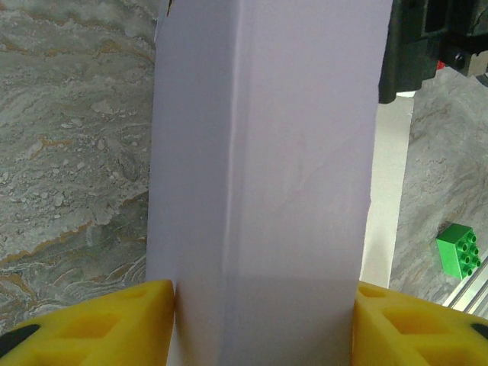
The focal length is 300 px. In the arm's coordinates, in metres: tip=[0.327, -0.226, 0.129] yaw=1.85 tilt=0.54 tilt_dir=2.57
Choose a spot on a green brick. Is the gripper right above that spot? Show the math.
Green brick: at (456, 242)
Where the gripper would land: (251, 296)
Offset right in the picture ≈ 0.274 m
Offset up in the picture ≈ -0.047 m (as if seen from straight overhead; perspective puts the point's pixel above the landing spot)
Picture right, in the arm's axes = (cos(yaw), sin(yaw)) = (cos(1.85), sin(1.85)) = (-0.276, 0.961)
Picture up, in the arm's axes = (-sin(yaw), cos(yaw)) = (-0.961, -0.276)
Move = offset right × picture right + offset up × picture up = 0.274 × (-0.276, 0.961) + (-0.047) × (-0.961, -0.276) = (-0.030, 0.276) m
Target = tip + move = (0.327, -0.226) + (-0.030, 0.276) = (0.297, 0.050) m
Length of the move = √((-0.030)² + 0.276²) = 0.278 m
Lined up (within 0.02 m)? 0.278 ≥ 0.02, so no
